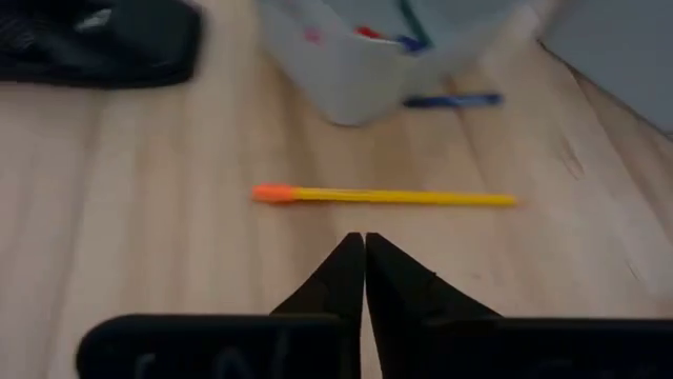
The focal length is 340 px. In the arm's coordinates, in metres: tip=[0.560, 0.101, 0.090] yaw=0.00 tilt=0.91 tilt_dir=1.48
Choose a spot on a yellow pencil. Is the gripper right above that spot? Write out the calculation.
Yellow pencil: at (384, 197)
Going straight down, the gripper lands at: (339, 314)
Offset right in the image ≈ 0.028 m
Offset up in the image ≈ 0.071 m
Image right, in the arm's axes = (cos(yaw), sin(yaw)) = (cos(0.00), sin(0.00)) = (1.000, 0.000)
Image up, in the arm's axes = (-sin(yaw), cos(yaw)) = (0.000, 1.000)
Move = offset right * image right + offset up * image up = 0.028 * (1.000, 0.000) + 0.071 * (0.000, 1.000) = (0.028, 0.071) m
New position = tip + move = (0.560, 0.101) + (0.028, 0.071) = (0.588, 0.172) m
Distance to move = sqrt(0.028^2 + 0.071^2) = 0.076 m
Lined up (within 0.02 m)? 0.076 >= 0.02, so no
